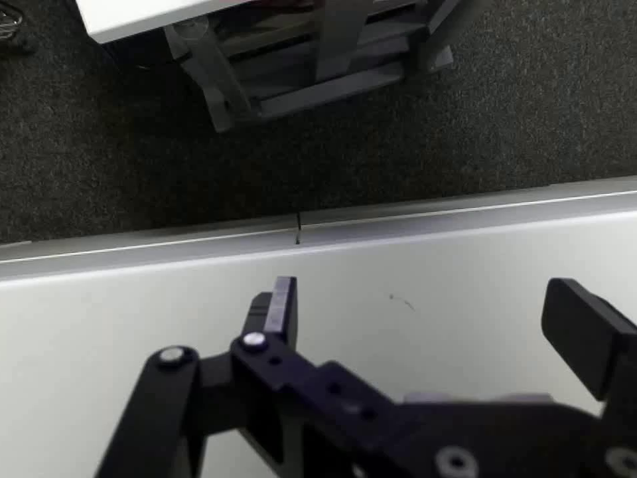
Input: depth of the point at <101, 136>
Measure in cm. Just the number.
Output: 118.1
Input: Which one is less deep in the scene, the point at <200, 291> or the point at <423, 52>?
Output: point at <200, 291>
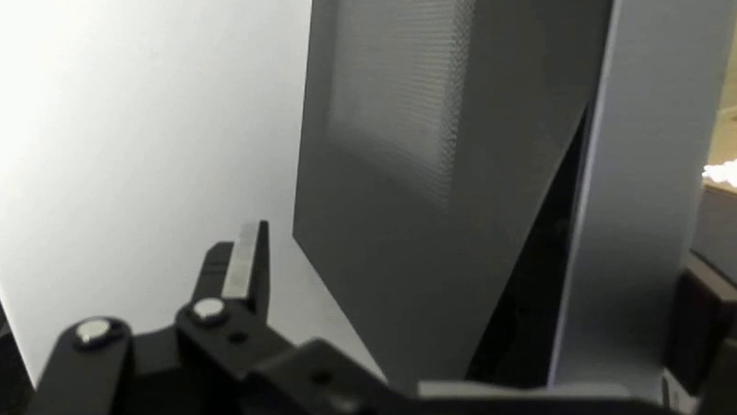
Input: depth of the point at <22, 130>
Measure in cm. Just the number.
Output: 31.7
